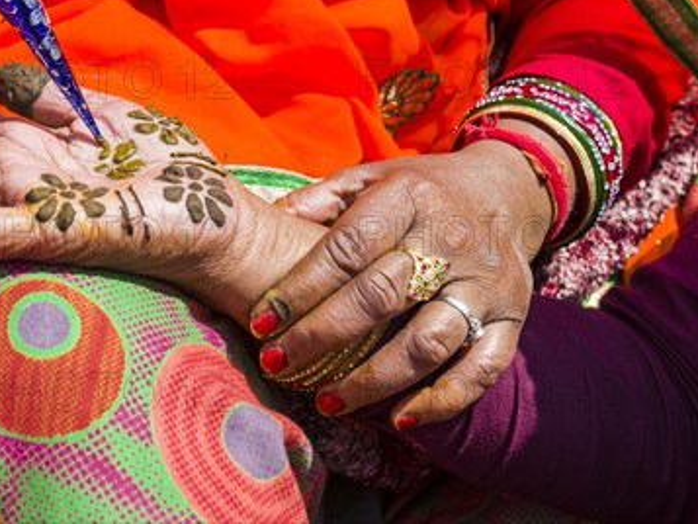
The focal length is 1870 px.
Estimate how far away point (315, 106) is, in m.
0.713
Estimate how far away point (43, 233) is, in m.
0.602
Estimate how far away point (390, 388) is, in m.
0.633
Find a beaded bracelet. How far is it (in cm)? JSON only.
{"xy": [571, 135], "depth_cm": 70.1}
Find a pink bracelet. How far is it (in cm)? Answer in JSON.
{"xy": [534, 159], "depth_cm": 69.3}
